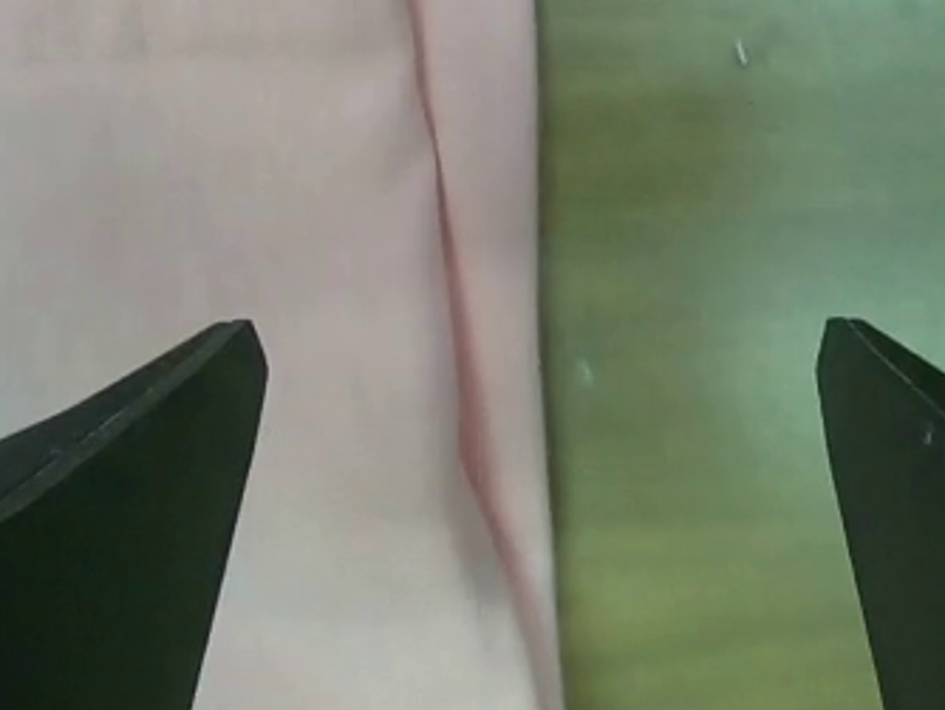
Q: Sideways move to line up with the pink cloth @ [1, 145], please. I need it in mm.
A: Just about 109 mm left.
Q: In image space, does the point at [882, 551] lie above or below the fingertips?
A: In the picture, the point at [882, 551] is below the fingertips.
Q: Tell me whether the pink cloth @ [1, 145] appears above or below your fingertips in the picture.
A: In the picture, the pink cloth @ [1, 145] is above the fingertips.
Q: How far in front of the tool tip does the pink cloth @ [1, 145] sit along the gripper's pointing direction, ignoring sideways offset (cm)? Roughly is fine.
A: I'd say 7 cm.
